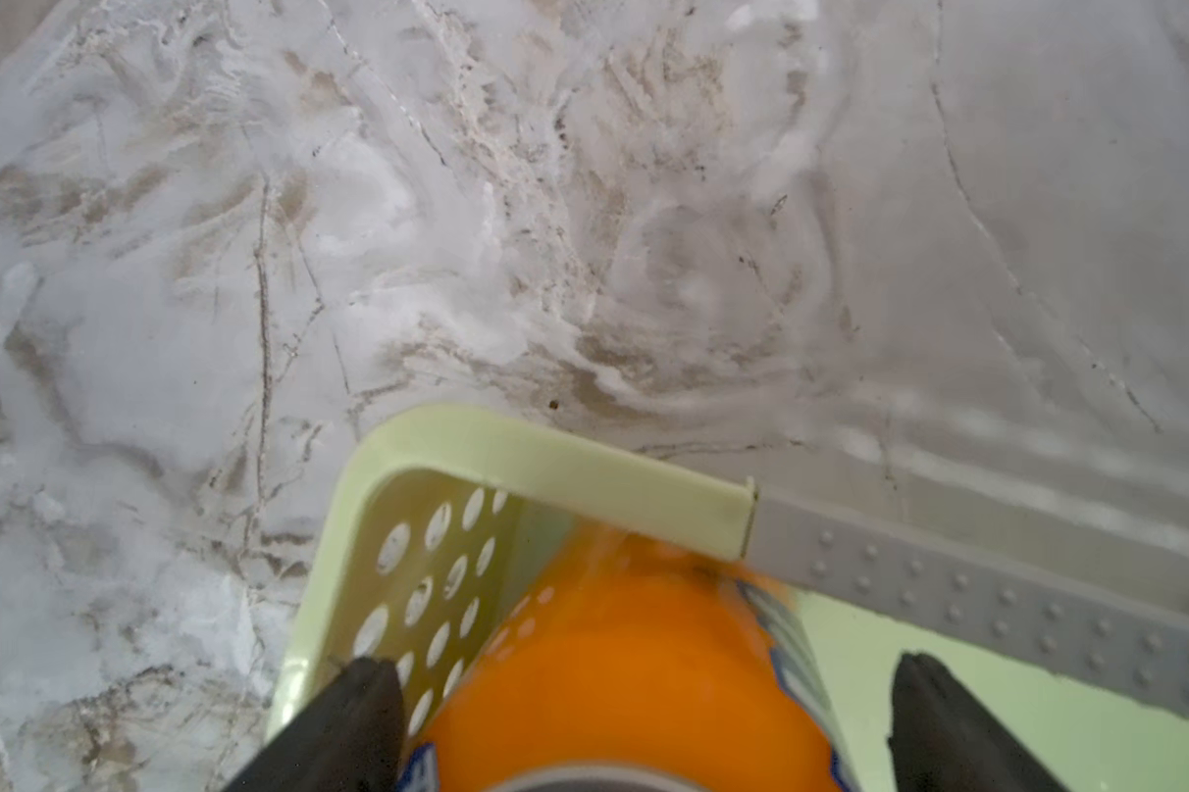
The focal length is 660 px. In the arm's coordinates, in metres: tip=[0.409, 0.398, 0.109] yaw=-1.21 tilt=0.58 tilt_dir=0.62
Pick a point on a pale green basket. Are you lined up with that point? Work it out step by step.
Pale green basket: at (402, 576)
Spot straight below the gripper: (652, 691)
Error right in the image ~ -0.051 m
Error up in the image ~ 0.006 m
Image right, in the arm's axes = (cos(yaw), sin(yaw)) = (cos(-1.21), sin(-1.21)) = (0.353, -0.936)
Image up, in the arm's axes = (-sin(yaw), cos(yaw)) = (0.936, 0.353)
Move = error right * image right + error up * image up = -0.051 * (0.353, -0.936) + 0.006 * (0.936, 0.353) = (-0.012, 0.050) m
New position = tip + move = (0.409, 0.398) + (-0.012, 0.050) = (0.397, 0.448) m
Length of the move = sqrt((-0.012)**2 + 0.050**2) = 0.051 m
Lined up (within 0.02 m)? 0.051 >= 0.02, so no
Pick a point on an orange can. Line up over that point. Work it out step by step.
Orange can: at (625, 765)
Spot straight below the gripper: (652, 691)
Error right in the image ~ 0.001 m
Error up in the image ~ 0.004 m
Image right, in the arm's axes = (cos(yaw), sin(yaw)) = (cos(-1.21), sin(-1.21)) = (0.353, -0.936)
Image up, in the arm's axes = (-sin(yaw), cos(yaw)) = (0.936, 0.353)
Move = error right * image right + error up * image up = 0.001 * (0.353, -0.936) + 0.004 * (0.936, 0.353) = (0.004, 0.000) m
New position = tip + move = (0.409, 0.398) + (0.004, 0.000) = (0.413, 0.398) m
Length of the move = sqrt(0.004**2 + 0.000**2) = 0.004 m
Lined up before moving (within 0.02 m)? 0.004 < 0.02, so yes
